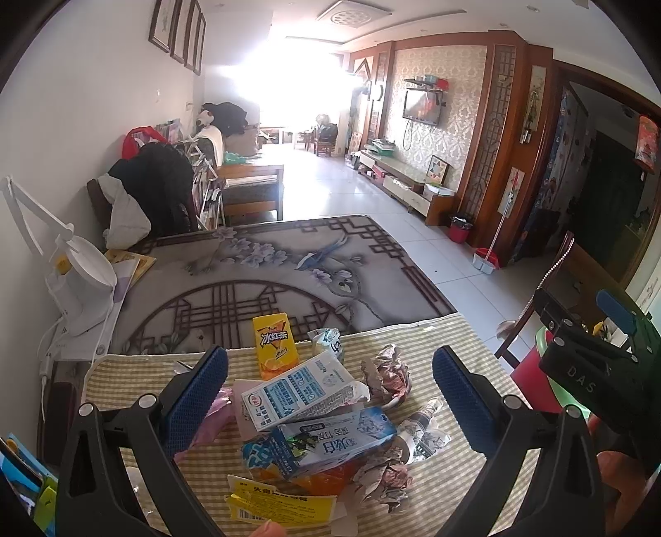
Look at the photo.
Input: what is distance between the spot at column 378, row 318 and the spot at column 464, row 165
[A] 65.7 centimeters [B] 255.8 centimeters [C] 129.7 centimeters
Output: [B]
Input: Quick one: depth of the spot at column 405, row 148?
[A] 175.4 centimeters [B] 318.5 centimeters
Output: [B]
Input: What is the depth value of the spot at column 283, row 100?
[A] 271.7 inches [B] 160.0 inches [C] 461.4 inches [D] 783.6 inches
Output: [B]
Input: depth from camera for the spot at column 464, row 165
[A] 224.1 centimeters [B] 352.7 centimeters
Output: [A]
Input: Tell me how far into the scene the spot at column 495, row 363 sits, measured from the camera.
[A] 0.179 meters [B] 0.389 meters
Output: [B]
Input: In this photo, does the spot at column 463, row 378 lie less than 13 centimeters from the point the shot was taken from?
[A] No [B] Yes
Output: [B]
